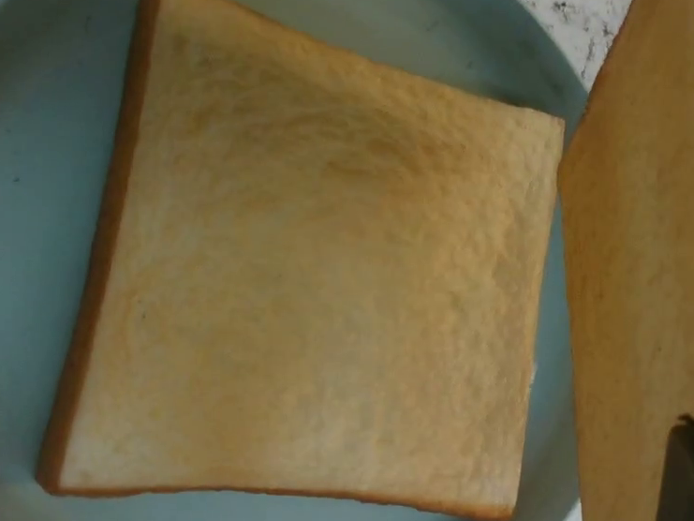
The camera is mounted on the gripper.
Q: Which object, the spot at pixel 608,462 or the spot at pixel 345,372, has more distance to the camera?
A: spot at pixel 345,372
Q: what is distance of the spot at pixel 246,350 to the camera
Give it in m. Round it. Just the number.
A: 0.18
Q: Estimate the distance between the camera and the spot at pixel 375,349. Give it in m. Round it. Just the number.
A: 0.19
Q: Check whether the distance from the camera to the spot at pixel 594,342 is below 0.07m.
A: nope
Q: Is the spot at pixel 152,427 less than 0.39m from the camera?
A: yep
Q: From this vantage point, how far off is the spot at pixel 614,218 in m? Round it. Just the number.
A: 0.15
